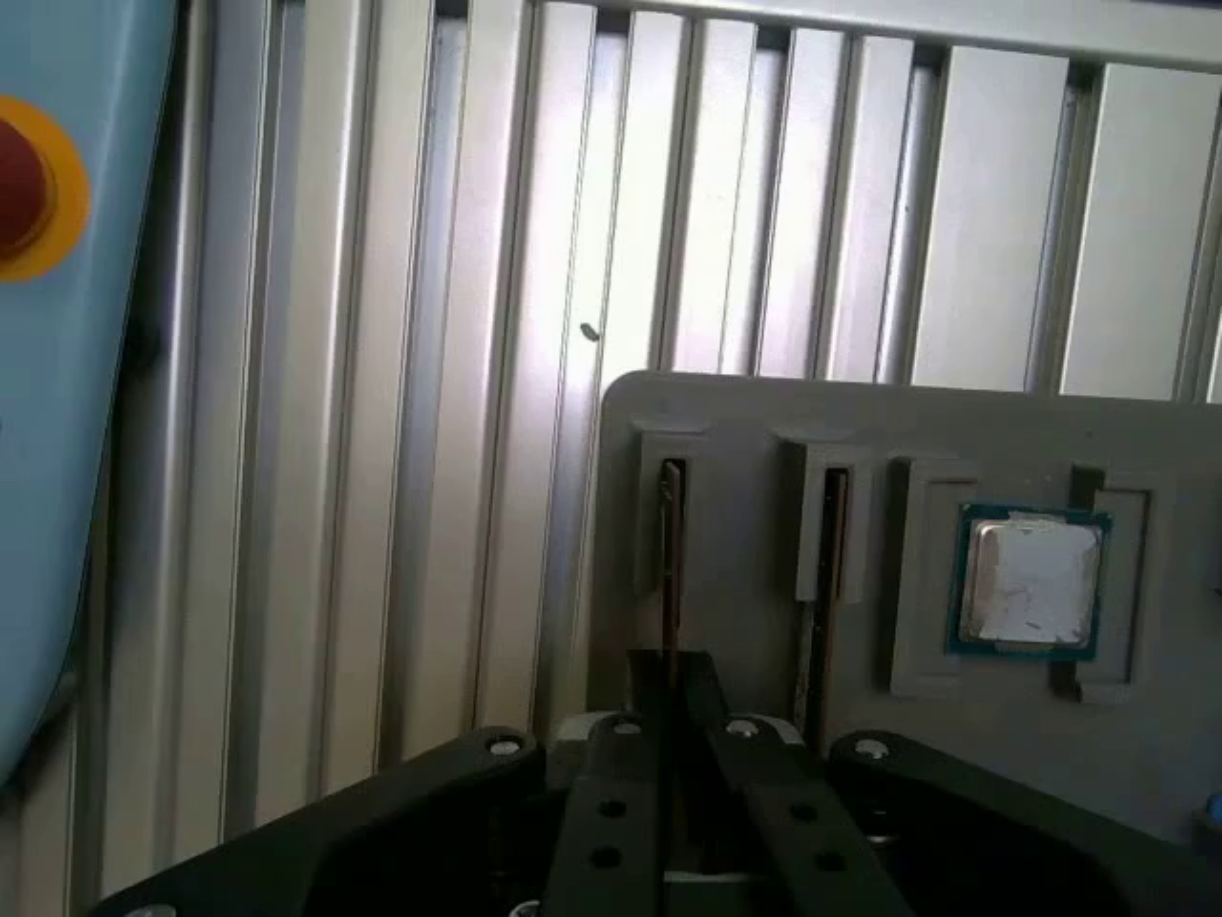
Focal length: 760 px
To list the red button at <23, 180> ahead of the square silver chip at <1033, 564> when naming things across the image from one edge to the other, which edge, right or left, do you begin at? -> Left
Once the photo is flipped top to bottom, which side of the frame holds the red button at <23, 180>, left or right? -> Left
